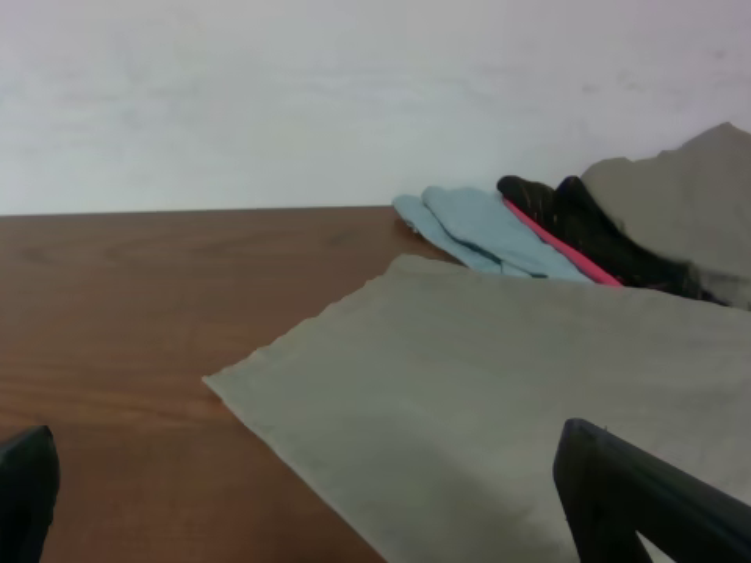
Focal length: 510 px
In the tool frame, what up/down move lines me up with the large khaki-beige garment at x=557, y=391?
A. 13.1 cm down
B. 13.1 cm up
A.
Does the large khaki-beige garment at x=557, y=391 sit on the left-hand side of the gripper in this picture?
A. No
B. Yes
A.
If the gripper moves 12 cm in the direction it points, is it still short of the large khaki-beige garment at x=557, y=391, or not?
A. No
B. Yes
B.
